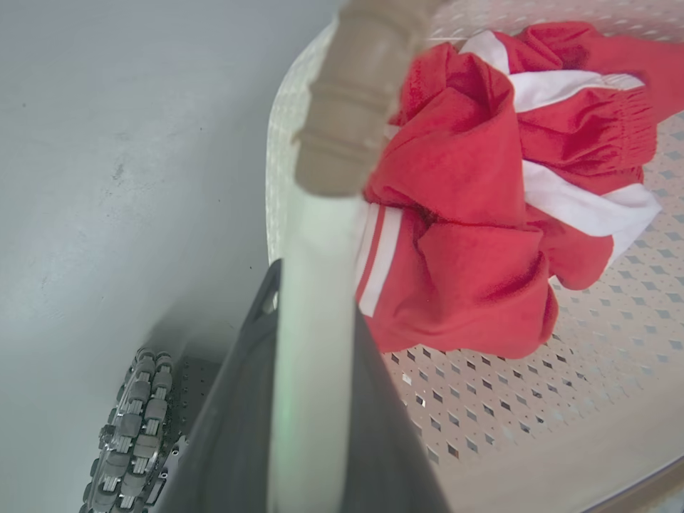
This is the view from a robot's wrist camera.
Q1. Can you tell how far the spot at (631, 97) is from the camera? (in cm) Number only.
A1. 18.6

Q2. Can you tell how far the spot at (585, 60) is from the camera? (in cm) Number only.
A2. 19.5

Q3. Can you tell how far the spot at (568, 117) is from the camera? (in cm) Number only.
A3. 19.4

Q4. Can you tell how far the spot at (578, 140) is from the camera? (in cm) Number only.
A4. 19.7

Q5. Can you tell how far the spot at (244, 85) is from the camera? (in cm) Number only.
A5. 38.6

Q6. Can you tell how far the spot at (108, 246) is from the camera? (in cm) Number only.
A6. 38.8

